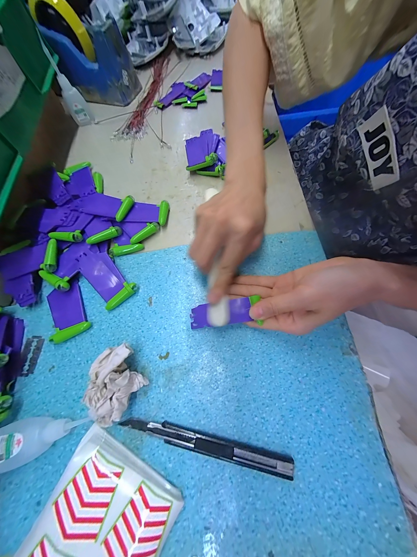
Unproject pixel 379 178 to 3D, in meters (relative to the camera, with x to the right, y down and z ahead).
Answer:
(0.175, -0.102, 0.186)

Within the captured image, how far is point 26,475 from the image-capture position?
17.1cm

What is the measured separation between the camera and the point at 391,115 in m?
0.157

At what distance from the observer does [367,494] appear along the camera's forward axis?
15.7 centimetres

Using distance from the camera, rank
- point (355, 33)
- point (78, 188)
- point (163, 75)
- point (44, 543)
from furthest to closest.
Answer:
point (163, 75), point (78, 188), point (355, 33), point (44, 543)

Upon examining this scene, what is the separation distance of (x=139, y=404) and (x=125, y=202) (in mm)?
247

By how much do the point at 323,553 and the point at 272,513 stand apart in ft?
0.141

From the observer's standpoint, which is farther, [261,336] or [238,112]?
[238,112]

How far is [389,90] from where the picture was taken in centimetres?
15.3

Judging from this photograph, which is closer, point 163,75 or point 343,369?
point 343,369

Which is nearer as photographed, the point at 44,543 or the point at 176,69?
the point at 44,543

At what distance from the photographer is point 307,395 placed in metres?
0.185

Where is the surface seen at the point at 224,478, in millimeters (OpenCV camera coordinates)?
(15, 182, 166)

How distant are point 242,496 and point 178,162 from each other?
0.424 meters

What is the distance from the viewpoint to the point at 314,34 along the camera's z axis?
0.620 feet

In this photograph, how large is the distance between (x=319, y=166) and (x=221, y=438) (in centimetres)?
40.4

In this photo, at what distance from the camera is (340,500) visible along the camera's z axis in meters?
0.157

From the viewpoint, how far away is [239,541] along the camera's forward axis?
5.95 inches

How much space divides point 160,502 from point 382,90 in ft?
1.306

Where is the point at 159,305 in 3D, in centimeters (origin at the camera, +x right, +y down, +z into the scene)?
(-6.1, 3.3, 22.5)

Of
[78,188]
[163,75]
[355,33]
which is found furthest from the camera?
[163,75]

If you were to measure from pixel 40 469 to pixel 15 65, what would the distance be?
464mm

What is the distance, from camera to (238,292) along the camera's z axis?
21.2cm
